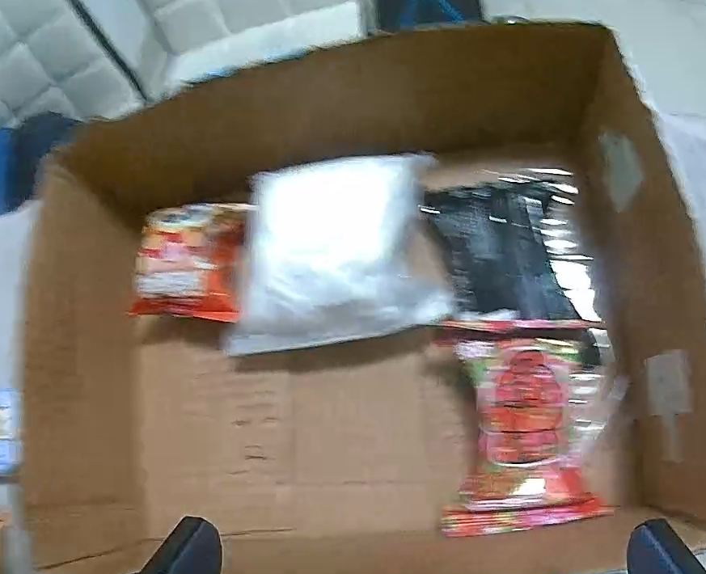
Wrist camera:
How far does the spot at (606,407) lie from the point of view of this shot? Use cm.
24.8 cm

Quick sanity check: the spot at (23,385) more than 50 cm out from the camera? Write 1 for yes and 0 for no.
0

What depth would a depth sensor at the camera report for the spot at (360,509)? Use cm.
26.3 cm

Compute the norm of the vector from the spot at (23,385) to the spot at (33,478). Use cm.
5.1 cm

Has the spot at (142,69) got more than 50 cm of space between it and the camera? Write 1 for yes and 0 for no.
1

